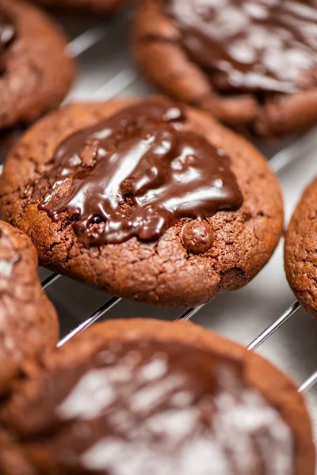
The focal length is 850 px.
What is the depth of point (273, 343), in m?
0.256
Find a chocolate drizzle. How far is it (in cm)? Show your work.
Pixel: (138, 176)
Edge pixels: (44, 189), (228, 164)
Span in the image = √((228 - 44)² + (189 - 164)²) = 186 px
Real span ≈ 5.1 cm
Depth = focal length × real span / span in the image = 850 × 5.1 / 186 = 23.3 cm
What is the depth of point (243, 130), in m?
0.278
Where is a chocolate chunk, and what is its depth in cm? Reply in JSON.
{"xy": [197, 237], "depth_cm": 22.7}
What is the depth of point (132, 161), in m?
0.234
